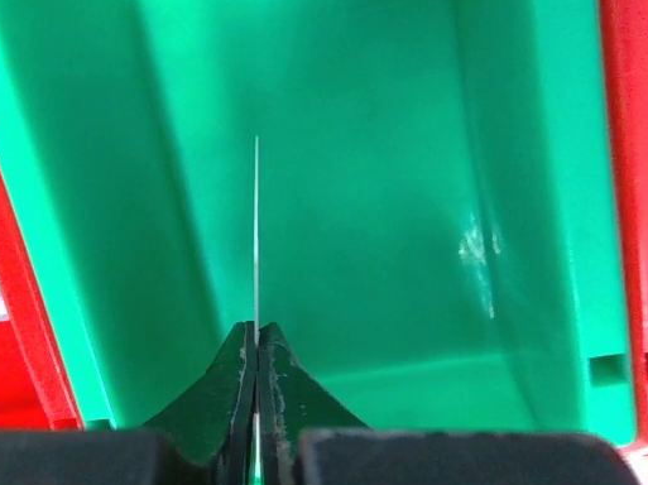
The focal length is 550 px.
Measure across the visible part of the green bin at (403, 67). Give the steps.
Real size ≈ 13.7 cm
Edge pixels: (12, 200), (613, 200)
Size in the image = 613 - 12 = 601 px
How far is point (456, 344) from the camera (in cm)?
18.7
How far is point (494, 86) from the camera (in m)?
0.142
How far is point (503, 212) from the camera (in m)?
0.156
